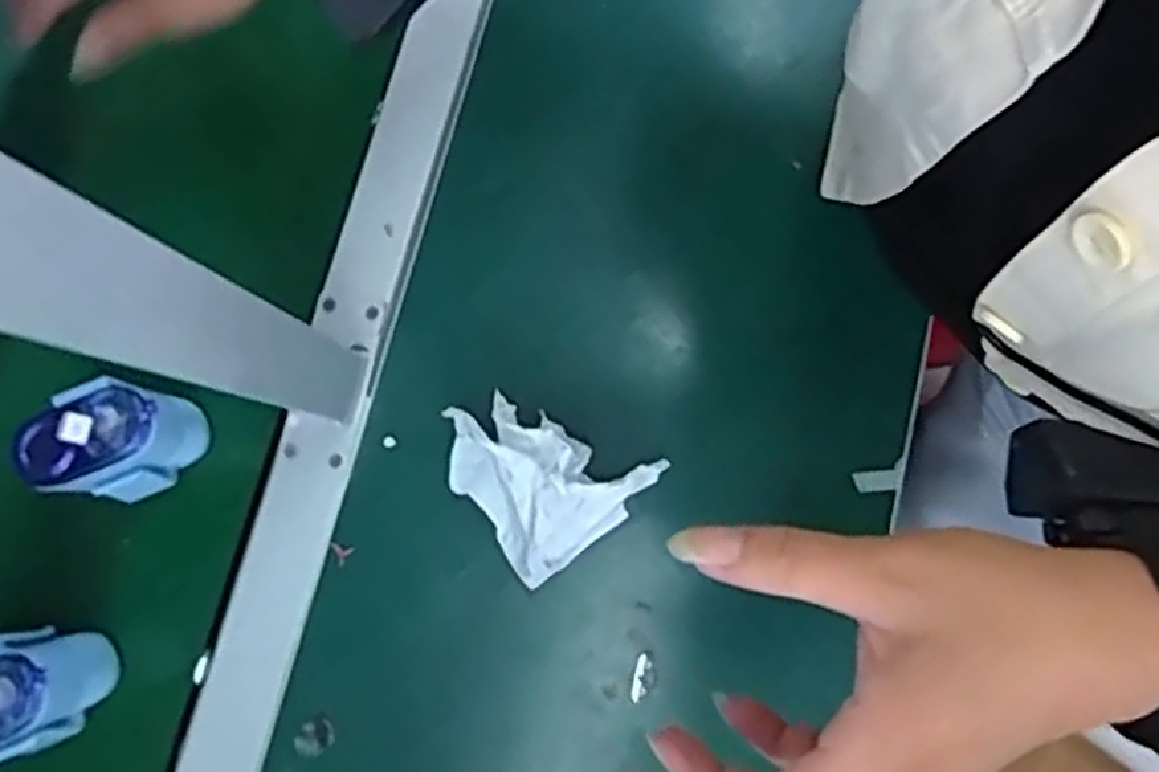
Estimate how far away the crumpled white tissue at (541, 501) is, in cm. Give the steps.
Edges: (447, 407), (568, 565)
True span ≈ 10.6 cm
Span in the image = √((568 - 447)² + (565 - 407)²) = 199 px
Focal length ≈ 980 px
Depth = focal length × true span / span in the image = 980 × 10.6 / 199 = 52.2 cm
